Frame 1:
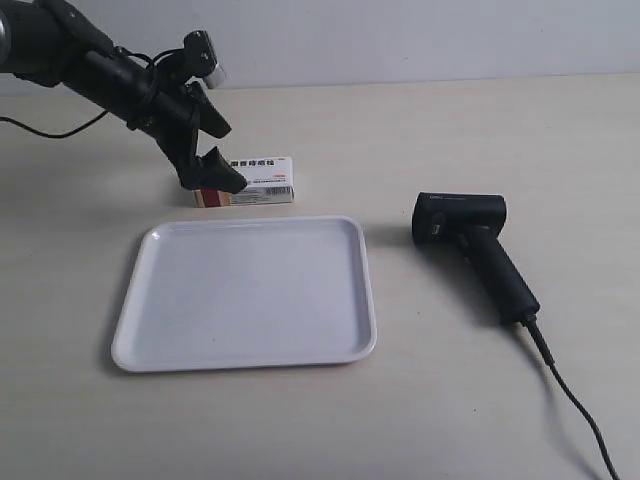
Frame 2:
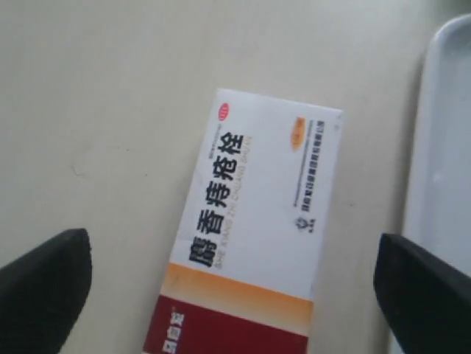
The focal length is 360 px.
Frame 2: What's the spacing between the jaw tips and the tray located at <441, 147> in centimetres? 12.2 cm
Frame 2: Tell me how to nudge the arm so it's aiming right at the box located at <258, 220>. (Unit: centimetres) 0.8 cm right and 0.3 cm up
